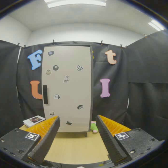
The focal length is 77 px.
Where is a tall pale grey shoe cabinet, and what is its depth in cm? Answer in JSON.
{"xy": [67, 88], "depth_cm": 54.6}
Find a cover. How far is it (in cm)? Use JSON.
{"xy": [34, 120], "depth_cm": 72.3}
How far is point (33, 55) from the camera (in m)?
1.072
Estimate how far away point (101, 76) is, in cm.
108.4
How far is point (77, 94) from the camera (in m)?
0.554
